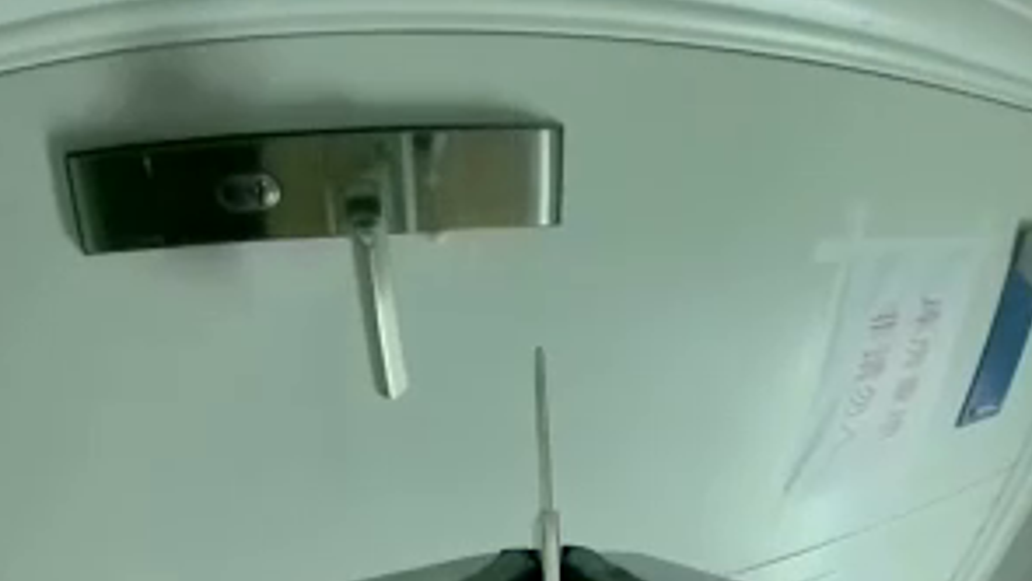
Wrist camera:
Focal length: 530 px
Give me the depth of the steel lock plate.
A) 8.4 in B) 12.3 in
B) 12.3 in
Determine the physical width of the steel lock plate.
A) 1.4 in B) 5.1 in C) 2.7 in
C) 2.7 in
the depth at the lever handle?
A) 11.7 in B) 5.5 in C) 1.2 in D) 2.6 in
A) 11.7 in
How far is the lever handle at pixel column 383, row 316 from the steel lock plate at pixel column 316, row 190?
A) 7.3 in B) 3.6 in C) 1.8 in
B) 3.6 in
